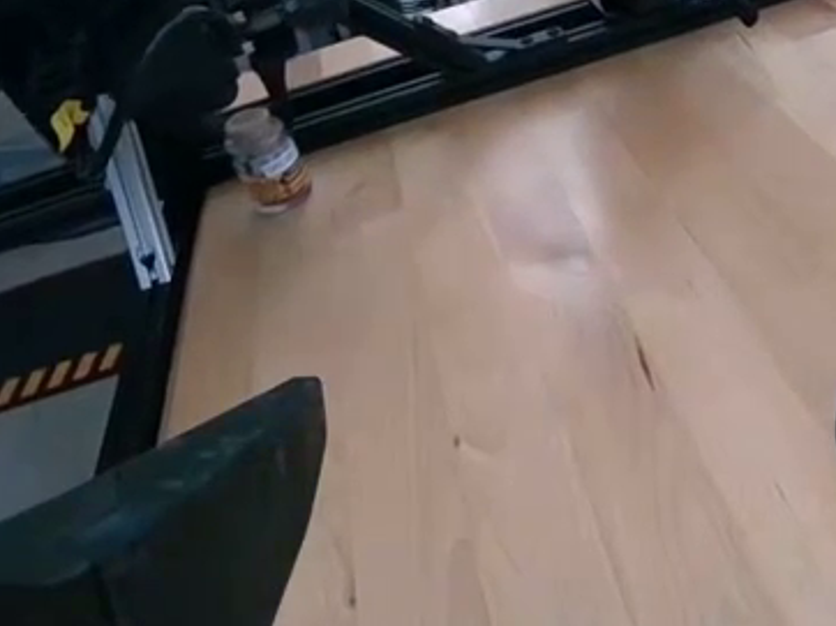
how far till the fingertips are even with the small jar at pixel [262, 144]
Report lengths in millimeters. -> 378
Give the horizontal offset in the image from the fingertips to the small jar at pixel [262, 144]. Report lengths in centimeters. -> 17.1 to the left
